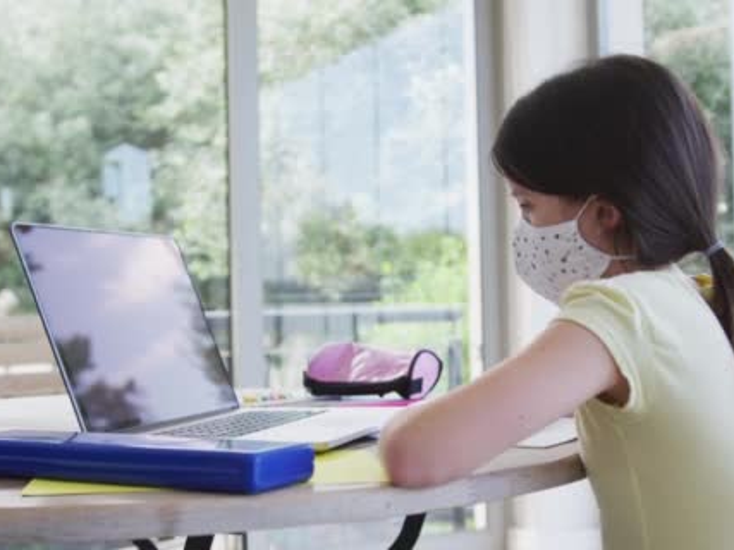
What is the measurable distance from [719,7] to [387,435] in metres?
2.61

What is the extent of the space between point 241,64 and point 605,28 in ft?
3.81

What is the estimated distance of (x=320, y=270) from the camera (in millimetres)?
3177

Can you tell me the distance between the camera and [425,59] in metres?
3.33

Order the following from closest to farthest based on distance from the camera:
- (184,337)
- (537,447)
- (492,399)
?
(492,399) → (537,447) → (184,337)

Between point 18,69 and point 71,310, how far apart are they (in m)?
2.11

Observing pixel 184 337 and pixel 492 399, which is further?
pixel 184 337

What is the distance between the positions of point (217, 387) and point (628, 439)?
24.8 inches

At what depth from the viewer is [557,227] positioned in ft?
3.60

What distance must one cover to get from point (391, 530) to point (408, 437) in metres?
2.40

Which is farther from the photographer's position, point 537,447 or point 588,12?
point 588,12

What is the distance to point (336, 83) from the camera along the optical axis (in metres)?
3.19

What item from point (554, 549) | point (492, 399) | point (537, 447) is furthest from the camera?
point (554, 549)

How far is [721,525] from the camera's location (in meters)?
0.89

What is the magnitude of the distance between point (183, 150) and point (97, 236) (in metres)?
1.90

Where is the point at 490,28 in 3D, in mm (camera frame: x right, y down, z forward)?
(424, -845, 3314)

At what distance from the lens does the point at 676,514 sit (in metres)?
0.90

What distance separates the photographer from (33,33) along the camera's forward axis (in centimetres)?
297

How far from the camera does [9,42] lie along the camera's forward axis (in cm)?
294

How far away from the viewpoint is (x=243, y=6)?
3.05 metres

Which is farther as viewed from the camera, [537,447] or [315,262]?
[315,262]

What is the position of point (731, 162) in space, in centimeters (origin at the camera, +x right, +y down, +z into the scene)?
(117, -36, 309)

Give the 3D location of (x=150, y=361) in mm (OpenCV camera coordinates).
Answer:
(-265, 106, 1197)
